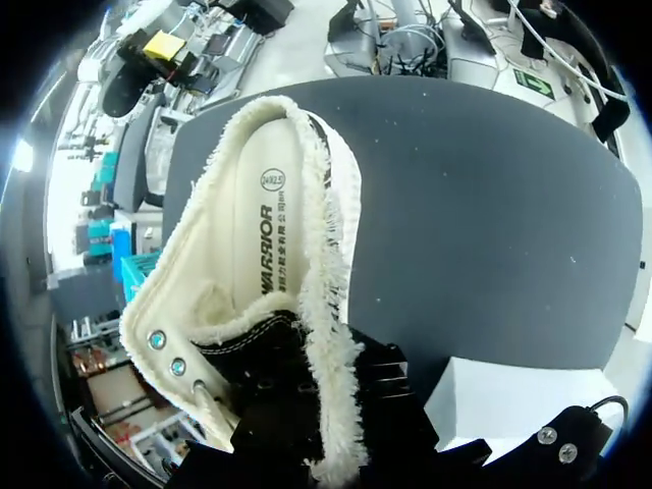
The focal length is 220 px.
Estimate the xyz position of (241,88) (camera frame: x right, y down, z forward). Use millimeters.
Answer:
(-735, -1327, 1278)

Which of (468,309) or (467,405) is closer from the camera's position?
(467,405)

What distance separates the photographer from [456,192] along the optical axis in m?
0.22

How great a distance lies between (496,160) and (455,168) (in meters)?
0.06

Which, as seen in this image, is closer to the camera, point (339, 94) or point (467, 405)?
point (467, 405)

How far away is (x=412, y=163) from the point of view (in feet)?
0.77

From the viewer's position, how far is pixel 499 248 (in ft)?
0.66

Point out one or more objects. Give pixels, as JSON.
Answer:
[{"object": "shoe", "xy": [256, 276]}]

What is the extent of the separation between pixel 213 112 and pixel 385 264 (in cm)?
51.7

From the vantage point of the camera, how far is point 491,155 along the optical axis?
0.19 m

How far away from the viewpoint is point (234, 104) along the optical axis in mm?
353

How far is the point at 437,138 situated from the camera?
0.713 feet

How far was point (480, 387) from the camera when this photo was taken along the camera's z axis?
0.16 metres

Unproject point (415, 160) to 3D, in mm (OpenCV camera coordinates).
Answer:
(102, -109, 233)

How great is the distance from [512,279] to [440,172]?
0.528 feet

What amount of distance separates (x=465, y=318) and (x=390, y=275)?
11.4 cm

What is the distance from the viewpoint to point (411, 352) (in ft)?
0.84
